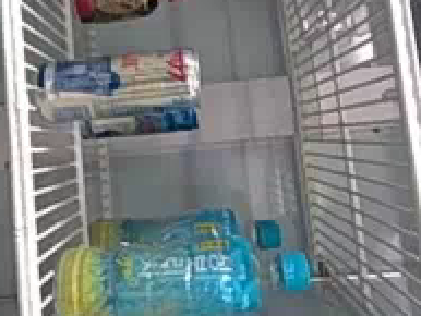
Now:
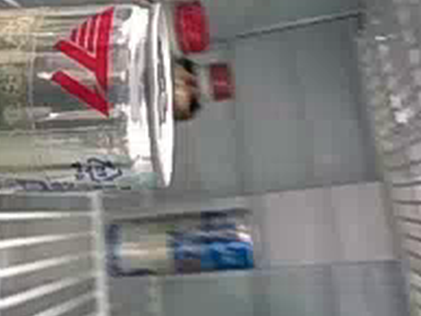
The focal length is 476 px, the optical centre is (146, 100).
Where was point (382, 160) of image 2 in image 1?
[290, 59]
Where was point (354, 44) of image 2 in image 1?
out of view
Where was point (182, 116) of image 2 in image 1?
[141, 12]
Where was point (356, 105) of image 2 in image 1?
[273, 16]
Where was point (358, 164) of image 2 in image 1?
[271, 63]
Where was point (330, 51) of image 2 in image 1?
out of view
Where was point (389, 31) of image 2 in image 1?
out of view
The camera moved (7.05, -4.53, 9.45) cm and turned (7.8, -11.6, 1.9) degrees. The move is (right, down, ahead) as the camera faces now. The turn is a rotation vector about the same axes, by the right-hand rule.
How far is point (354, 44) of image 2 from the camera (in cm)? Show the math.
In image 1: out of view, so can't triangulate
Estimated depth ≈ 56.1 cm
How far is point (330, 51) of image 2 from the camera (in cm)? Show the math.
In image 1: out of view, so can't triangulate
Estimated depth ≈ 57.7 cm
